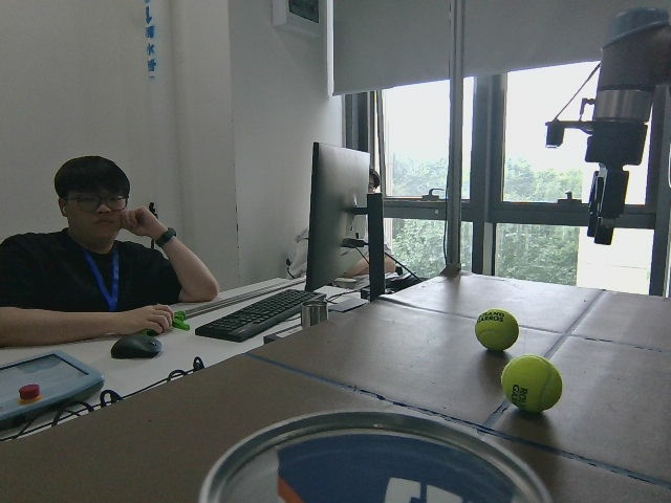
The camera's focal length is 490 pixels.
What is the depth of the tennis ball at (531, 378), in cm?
56.0
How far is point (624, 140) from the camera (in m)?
0.616
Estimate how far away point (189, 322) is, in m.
1.301
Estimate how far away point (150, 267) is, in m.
1.484
